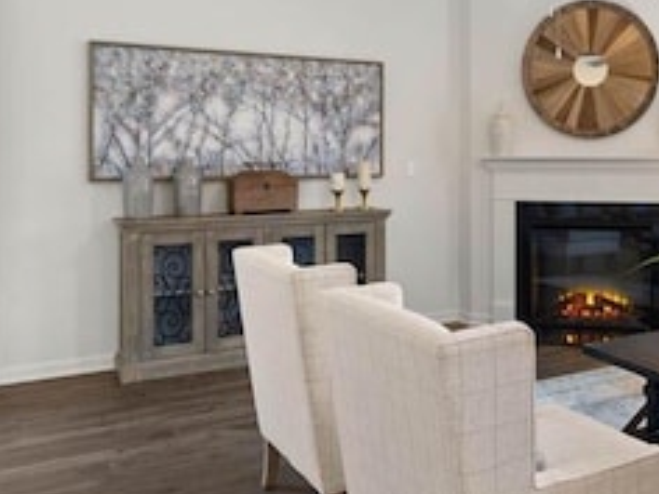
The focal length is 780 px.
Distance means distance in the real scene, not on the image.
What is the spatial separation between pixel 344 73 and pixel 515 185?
1436 millimetres

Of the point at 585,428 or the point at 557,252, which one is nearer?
the point at 585,428

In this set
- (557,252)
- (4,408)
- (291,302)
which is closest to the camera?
(291,302)

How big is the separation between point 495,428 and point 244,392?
313 cm

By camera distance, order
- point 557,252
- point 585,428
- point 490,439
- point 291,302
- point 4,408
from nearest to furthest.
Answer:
point 490,439 → point 585,428 → point 291,302 → point 4,408 → point 557,252

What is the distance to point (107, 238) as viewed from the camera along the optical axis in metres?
5.22

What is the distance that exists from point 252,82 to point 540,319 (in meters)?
2.56

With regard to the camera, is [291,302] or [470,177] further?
[470,177]

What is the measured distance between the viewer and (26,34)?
4.93 metres

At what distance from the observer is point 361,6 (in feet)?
18.1

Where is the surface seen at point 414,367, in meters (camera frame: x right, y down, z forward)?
(0.19, 0.25, 1.70)

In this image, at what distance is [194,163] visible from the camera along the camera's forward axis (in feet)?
16.9

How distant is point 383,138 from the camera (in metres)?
5.69

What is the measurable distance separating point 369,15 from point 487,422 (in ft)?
14.5

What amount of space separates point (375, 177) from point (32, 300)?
2184 mm

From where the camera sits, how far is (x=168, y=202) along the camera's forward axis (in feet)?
17.1

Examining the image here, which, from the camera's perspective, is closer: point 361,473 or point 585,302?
point 361,473

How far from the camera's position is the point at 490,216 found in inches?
219

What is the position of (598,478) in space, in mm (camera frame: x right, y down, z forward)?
(612, 521, 1770)

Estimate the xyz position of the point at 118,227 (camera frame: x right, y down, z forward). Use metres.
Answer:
(-1.12, -0.15, 4.88)

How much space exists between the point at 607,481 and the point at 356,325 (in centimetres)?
68

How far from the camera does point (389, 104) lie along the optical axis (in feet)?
18.7

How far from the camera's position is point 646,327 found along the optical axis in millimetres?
5197
